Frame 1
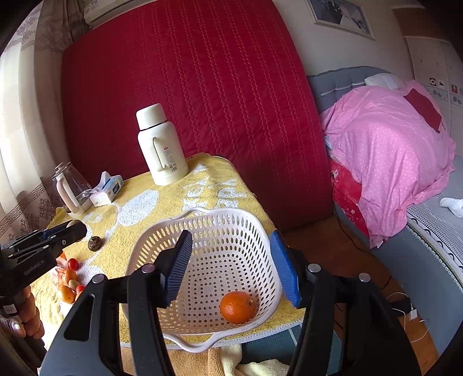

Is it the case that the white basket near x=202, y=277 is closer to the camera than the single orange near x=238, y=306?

No

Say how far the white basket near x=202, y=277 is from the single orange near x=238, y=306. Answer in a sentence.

It's about 8.6 cm.

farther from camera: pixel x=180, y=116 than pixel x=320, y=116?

No

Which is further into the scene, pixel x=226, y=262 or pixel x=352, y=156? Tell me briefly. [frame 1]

Pixel x=352, y=156.

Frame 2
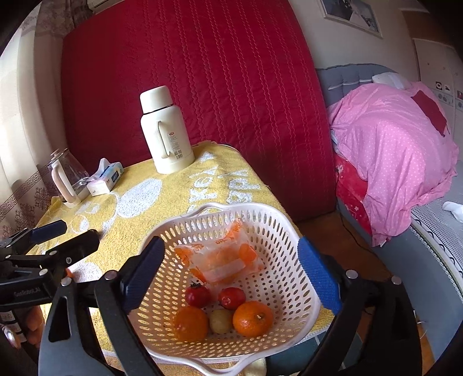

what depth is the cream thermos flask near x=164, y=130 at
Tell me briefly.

Roughly 42.9 cm.

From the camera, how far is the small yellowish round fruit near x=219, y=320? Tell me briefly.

14.3 cm.

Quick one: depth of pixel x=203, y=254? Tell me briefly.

Somewhere near 18.0 cm.

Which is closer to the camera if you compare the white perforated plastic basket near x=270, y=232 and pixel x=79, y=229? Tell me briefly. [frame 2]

Closer: the white perforated plastic basket near x=270, y=232

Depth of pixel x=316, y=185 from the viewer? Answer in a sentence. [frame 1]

I'd estimate 111.1 cm.

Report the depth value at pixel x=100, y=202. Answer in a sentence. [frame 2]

Pixel x=100, y=202 sits about 42.1 cm away.

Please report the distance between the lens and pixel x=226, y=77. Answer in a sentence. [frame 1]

The depth is 91.9 cm.

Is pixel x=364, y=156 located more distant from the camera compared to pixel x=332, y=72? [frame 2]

No

